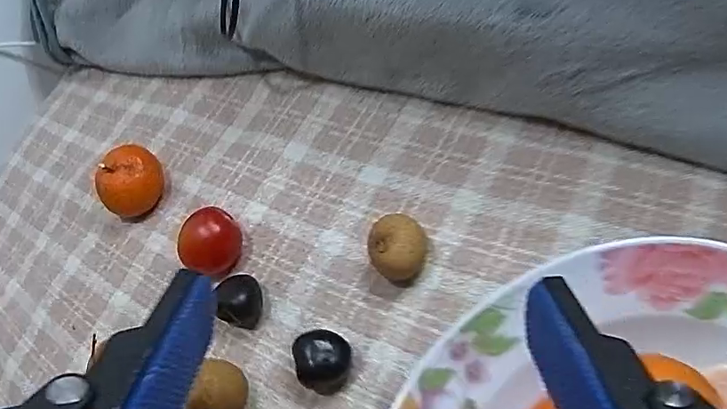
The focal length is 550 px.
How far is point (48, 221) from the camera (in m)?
0.323
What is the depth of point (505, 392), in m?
0.169
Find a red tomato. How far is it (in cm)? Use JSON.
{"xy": [209, 239], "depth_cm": 24.4}
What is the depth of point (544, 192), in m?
0.228
